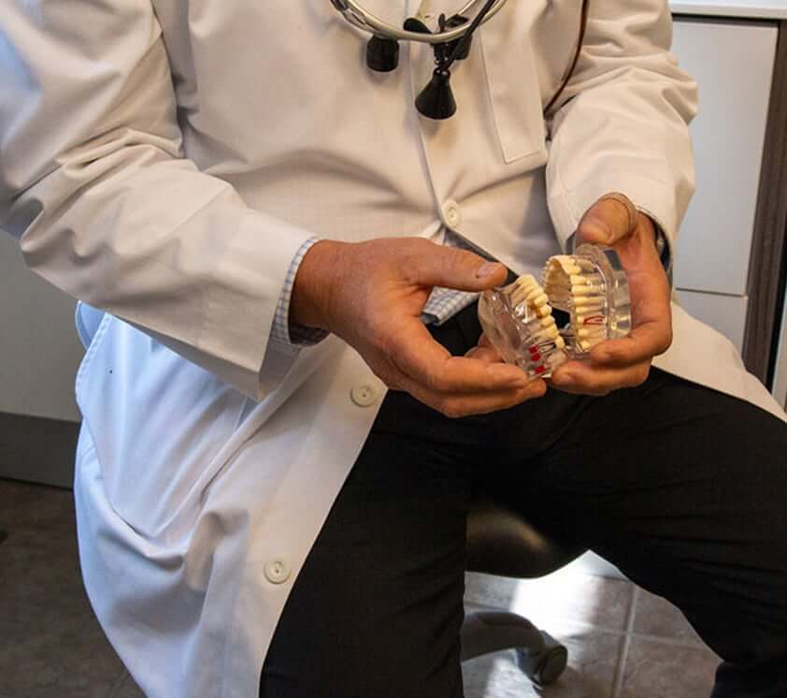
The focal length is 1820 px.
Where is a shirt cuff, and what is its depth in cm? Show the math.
Pixel: (281, 321)
Edge pixels: (290, 356), (308, 238)
Size in pixels = √((308 − 290)² + (356 − 238)²) = 119 px
Actual size ≈ 7.5 cm
Distance = focal length × actual size ÷ size in pixels = 1820 × 7.5 ÷ 119 = 114.7 cm
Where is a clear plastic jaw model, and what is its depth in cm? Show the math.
Pixel: (568, 294)
Edge pixels: (492, 342), (624, 279)
Size in pixels = √((624 − 492)² + (342 − 279)²) = 146 px
Actual size ≈ 9.0 cm
Distance = focal length × actual size ÷ size in pixels = 1820 × 9.0 ÷ 146 = 112.2 cm
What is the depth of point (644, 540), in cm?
119.6
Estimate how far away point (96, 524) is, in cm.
122.8
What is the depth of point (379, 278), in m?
1.09
